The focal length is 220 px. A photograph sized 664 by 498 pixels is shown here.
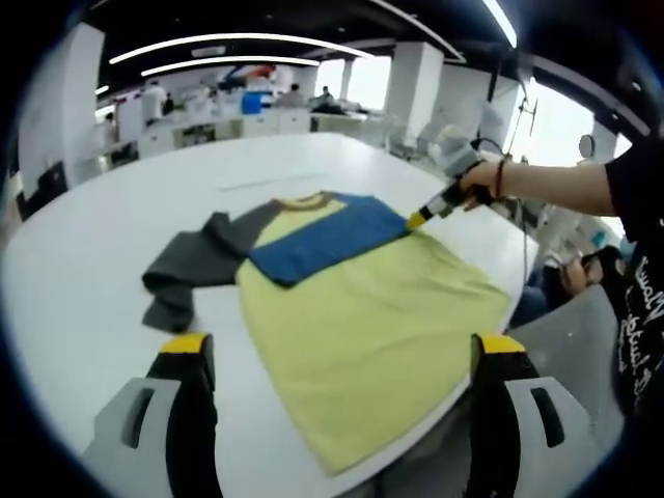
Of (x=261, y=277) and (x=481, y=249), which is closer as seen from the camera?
(x=261, y=277)

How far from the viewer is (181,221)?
13.85 inches

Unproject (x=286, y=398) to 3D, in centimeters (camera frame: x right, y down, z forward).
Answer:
(-5.0, 14.1, 16.5)

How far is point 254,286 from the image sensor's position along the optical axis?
267 millimetres

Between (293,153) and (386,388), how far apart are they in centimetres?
75.8

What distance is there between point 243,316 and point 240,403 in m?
0.104

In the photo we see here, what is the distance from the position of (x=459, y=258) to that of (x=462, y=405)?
263mm

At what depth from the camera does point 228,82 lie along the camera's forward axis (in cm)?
387.8

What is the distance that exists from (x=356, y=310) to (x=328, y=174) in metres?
0.440

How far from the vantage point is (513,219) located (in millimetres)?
1603

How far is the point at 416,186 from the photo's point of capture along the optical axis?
0.633m

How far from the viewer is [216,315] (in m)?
0.225

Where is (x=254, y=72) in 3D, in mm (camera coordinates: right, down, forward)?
(-2312, -4716, 4222)

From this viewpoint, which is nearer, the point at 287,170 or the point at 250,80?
the point at 287,170

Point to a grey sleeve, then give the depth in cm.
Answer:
(187,265), 26.6 cm

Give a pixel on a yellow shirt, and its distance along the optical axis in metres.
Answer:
(363, 332), 0.236 metres

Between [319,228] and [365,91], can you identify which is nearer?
[319,228]

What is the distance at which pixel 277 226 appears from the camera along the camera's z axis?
37.5 cm

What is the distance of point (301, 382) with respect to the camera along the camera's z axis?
18.1 cm

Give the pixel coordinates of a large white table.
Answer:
(93, 300)
